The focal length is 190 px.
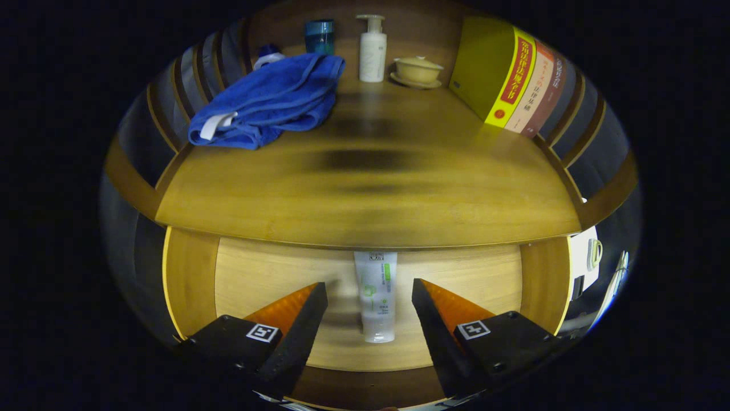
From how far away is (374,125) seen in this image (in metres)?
0.17

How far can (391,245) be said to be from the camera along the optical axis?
11.5 cm

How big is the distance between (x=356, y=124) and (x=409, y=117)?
0.212 ft

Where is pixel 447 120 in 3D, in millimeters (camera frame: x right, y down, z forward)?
(96, -131, 190)

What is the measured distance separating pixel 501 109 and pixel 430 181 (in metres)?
0.19

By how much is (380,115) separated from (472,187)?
13.4 cm

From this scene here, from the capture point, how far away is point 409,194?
133 mm

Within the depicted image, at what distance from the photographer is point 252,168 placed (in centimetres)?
14.2

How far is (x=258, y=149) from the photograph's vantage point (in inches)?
6.04

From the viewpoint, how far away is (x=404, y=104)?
204 millimetres

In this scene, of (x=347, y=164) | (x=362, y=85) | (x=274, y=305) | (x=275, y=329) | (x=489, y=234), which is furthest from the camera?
(x=362, y=85)

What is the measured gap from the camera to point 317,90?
0.451 ft

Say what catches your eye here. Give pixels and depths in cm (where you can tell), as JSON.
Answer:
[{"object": "saucer", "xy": [416, 84], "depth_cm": 22.7}, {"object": "white pump bottle", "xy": [372, 50]}, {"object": "blue cup", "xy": [319, 36]}, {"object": "wooden countertop", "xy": [365, 194], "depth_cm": 13.2}, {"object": "crumpled blue towel", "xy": [268, 103], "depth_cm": 12.4}, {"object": "drawer", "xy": [256, 273]}]

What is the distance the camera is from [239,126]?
122 mm

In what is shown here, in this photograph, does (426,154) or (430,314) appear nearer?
(430,314)

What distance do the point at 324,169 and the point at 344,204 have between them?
1.56 inches

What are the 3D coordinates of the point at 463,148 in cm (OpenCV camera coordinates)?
(9.7, -7.7, 16.4)

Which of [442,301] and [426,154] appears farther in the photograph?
[426,154]
